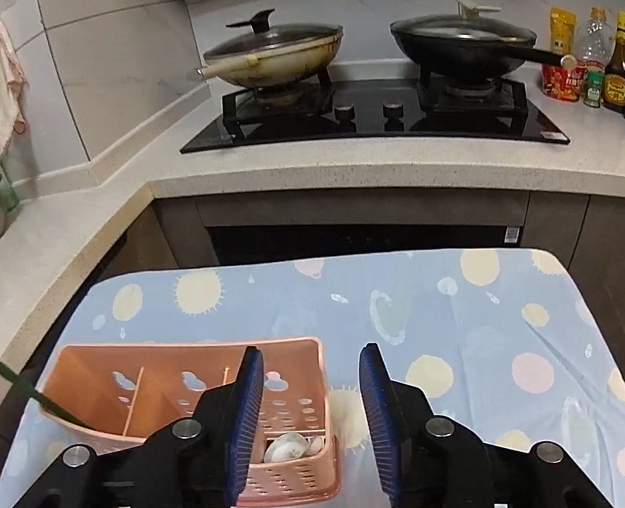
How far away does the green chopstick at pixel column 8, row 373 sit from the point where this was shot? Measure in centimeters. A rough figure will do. I'd estimate 16 cm.
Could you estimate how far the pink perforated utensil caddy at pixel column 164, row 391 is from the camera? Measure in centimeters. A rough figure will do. The pink perforated utensil caddy at pixel column 164, row 391 sits about 24 cm away.
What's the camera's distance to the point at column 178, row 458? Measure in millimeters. It's 65 mm away.
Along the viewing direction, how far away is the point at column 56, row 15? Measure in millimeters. About 482 mm from the camera.
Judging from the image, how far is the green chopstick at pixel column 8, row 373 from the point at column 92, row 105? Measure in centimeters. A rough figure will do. Looks like 67 cm.
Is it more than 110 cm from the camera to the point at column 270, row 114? Nope.
